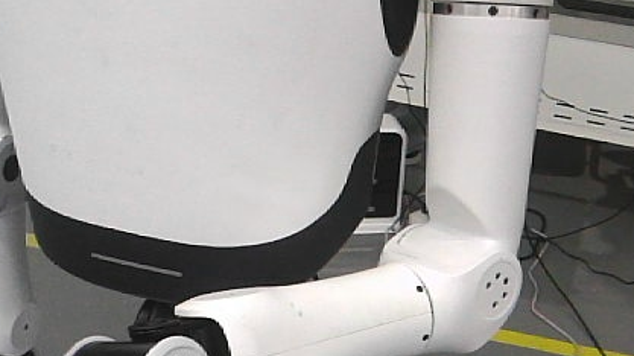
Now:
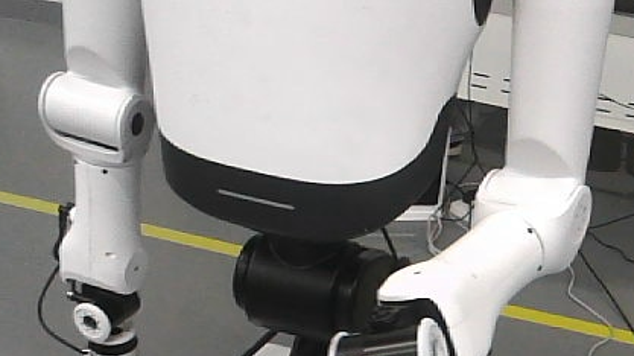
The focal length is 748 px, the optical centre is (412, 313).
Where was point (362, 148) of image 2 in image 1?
[257, 206]
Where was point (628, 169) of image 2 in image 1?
[593, 174]
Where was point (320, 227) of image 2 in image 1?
hidden
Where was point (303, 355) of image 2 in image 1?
out of view
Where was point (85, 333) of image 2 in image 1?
out of view
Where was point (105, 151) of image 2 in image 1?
out of view
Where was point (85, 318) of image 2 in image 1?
out of view
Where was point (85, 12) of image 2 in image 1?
out of view
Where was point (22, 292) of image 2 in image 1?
out of view
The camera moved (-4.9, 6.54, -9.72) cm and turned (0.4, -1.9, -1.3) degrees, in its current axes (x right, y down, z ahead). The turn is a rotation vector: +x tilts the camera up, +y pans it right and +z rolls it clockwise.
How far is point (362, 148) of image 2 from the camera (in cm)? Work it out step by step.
Match in image 1: (257, 206)
Lens distortion: small
With the camera's turn undone = (257, 206) rotated by (-0.4, 1.9, 1.3) degrees = (285, 209)
Shift in x = 285 - 362 = -77 px
Pixels from centre = 285 - 412 = -127 px
Depth = (focal length * move right - pixels from centre * move ahead) / shift = (748 * (-4.9) - (-127) * (-9.72)) / (-77) = (-3665.2 - 1234.44) / (-77) = -4899.64 / (-77) = 63.6 cm
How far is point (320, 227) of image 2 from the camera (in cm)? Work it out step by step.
Match in image 1: hidden, so can't triangulate
Estimated depth: about 68.0 cm
